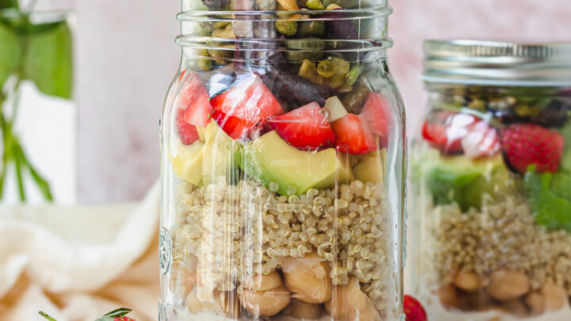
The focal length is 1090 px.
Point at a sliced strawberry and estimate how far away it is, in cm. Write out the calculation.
Location: (245, 106)
Edge pixels: (216, 120), (271, 93)
Size in pixels = sqrt((271 - 216)**2 + (120 - 93)**2) = 61 px
Actual size ~ 2.0 cm
Distance from the camera = focal length * actual size / size in pixels = 1090 * 2.0 / 61 = 35.7 cm
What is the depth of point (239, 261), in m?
0.365
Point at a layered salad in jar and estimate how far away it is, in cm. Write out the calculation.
Location: (281, 181)
Edge pixels: (279, 2), (284, 319)
Size in pixels = sqrt((284 - 279)**2 + (319 - 2)**2) = 317 px
Actual size ~ 10.6 cm
Distance from the camera = focal length * actual size / size in pixels = 1090 * 10.6 / 317 = 36.4 cm
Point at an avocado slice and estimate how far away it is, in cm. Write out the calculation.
Location: (294, 166)
Edge pixels: (244, 157), (353, 176)
Size in pixels = sqrt((353 - 244)**2 + (176 - 157)**2) = 111 px
Actual size ~ 3.6 cm
Distance from the camera = focal length * actual size / size in pixels = 1090 * 3.6 / 111 = 35.4 cm
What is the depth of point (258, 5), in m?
0.359
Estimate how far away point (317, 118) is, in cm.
35.6
